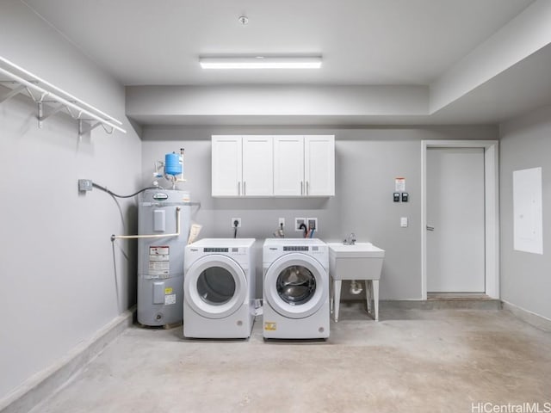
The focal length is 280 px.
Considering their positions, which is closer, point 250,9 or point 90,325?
point 250,9

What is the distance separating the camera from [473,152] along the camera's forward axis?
3621 mm

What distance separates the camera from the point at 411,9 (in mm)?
1918

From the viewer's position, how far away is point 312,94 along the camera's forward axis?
3117mm

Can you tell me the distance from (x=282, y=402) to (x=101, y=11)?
2922 mm

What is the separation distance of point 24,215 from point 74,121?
2.95ft

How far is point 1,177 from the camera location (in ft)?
5.46

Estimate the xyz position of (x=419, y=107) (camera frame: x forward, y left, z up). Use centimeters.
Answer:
(313, -161, 111)

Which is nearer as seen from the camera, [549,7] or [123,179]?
[549,7]

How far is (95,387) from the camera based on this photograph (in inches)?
79.0

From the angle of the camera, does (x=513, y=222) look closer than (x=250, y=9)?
No

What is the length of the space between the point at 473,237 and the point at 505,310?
897 millimetres

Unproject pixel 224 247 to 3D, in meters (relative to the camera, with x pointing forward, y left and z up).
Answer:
(2.68, 0.49, -0.39)

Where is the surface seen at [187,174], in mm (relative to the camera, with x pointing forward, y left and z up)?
(3523, 1105, 404)

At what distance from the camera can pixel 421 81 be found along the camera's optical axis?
302 centimetres

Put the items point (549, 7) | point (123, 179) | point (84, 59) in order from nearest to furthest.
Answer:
point (549, 7) < point (84, 59) < point (123, 179)

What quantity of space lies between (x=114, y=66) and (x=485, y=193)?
4.50 meters

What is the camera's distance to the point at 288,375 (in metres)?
2.14

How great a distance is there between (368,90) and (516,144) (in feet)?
6.02

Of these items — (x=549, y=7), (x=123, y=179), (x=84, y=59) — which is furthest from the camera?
(x=123, y=179)

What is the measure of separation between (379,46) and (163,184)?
275 centimetres

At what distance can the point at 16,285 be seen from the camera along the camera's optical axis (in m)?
1.75

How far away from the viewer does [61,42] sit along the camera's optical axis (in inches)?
85.4
